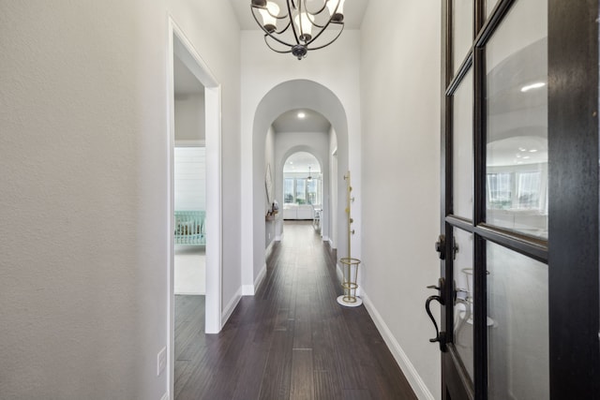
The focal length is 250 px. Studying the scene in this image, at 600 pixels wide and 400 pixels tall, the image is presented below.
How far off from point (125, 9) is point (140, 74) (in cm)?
26

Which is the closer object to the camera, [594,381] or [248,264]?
[594,381]

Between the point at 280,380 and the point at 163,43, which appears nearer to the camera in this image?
the point at 163,43

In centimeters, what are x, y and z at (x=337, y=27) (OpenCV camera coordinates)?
(45, -211, 308)

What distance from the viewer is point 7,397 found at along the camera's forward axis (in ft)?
2.20

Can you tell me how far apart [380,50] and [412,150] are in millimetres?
1250

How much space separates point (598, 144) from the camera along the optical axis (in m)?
0.28

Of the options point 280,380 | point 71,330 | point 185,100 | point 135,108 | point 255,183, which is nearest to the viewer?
point 71,330

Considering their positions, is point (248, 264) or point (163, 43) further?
point (248, 264)

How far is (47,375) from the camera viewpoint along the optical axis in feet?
2.55

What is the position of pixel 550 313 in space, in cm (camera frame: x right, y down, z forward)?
(38, 17, 38)

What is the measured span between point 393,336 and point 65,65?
8.03 feet

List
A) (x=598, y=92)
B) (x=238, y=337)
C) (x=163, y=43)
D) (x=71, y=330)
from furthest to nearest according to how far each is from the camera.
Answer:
(x=238, y=337), (x=163, y=43), (x=71, y=330), (x=598, y=92)

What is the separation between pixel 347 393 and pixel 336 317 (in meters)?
1.00

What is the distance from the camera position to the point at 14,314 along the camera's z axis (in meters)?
0.69

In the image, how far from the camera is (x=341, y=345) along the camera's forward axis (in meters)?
2.13

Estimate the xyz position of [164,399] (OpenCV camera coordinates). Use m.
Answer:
(-0.77, 1.13, 1.43)

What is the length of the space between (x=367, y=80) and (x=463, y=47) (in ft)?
7.31

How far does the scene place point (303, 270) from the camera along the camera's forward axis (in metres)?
4.25

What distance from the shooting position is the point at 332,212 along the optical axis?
6.13m

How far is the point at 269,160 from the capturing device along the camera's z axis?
5742 millimetres

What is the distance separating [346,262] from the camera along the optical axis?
2.96m

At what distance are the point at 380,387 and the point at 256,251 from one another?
2171mm
